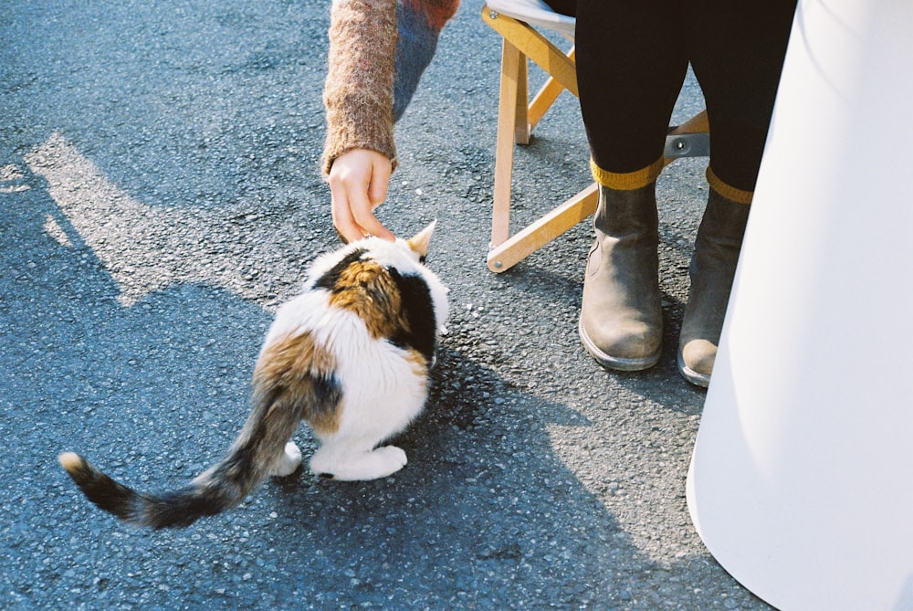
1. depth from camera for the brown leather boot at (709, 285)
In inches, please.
Roughly 65.6 in.
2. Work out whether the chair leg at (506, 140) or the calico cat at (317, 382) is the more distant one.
the chair leg
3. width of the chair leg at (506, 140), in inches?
That'd be about 0.8 in.
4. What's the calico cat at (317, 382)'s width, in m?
Just about 0.212 m.
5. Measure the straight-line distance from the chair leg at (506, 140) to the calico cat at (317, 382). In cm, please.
~57.0 cm
